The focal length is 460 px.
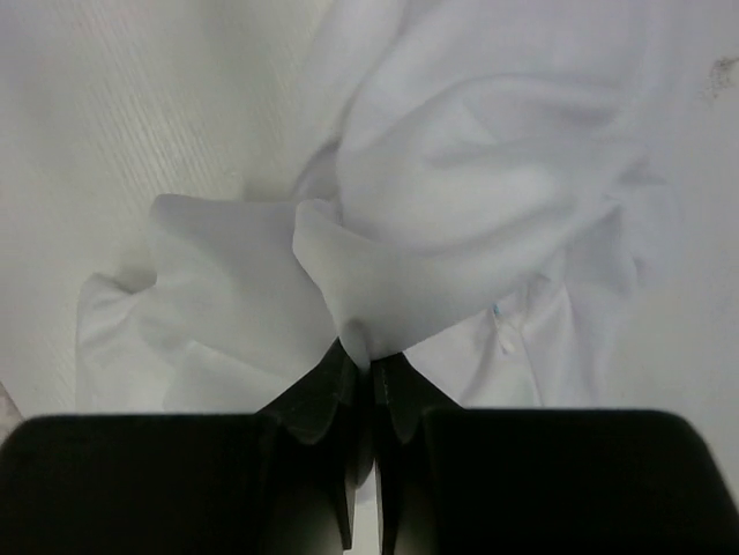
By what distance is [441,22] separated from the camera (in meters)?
0.220

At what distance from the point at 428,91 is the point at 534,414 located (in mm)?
219

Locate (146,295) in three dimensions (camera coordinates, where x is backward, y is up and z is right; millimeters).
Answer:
(-252, -11, -122)

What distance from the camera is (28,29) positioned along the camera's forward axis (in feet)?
0.727

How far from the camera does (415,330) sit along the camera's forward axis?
13.5 cm

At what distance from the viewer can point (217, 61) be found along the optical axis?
8.89 inches

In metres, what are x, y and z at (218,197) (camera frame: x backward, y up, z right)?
(-0.244, 0.042, -0.079)

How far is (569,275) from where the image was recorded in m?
0.252

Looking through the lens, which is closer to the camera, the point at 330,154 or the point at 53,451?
the point at 53,451

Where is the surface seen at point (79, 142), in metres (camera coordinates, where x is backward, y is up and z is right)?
(-0.236, 0.070, -0.150)

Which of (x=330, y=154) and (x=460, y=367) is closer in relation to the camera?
(x=330, y=154)

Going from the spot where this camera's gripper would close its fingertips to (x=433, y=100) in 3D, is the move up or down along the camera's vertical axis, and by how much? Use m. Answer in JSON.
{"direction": "up", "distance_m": 0.108}

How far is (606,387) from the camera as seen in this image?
0.894 feet

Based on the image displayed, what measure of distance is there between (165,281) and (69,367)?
0.094m

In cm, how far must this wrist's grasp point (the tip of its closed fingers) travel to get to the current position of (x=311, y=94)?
14.1

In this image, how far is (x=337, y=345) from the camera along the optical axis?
0.127 meters

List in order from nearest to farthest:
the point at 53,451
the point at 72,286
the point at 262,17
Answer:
the point at 53,451 < the point at 262,17 < the point at 72,286

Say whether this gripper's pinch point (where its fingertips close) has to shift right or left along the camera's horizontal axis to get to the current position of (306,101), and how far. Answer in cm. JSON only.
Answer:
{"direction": "left", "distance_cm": 3.0}

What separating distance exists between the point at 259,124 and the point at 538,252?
0.514 ft

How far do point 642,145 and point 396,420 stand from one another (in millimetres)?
231

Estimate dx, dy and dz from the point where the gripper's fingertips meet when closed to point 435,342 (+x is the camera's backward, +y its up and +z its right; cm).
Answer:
(-11.4, -1.8, 4.1)

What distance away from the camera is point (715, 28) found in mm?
222

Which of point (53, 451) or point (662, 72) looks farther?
point (662, 72)

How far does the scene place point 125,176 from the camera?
0.241m

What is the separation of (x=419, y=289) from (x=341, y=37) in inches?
5.99

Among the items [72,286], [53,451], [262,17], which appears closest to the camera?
[53,451]

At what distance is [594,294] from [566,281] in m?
0.018
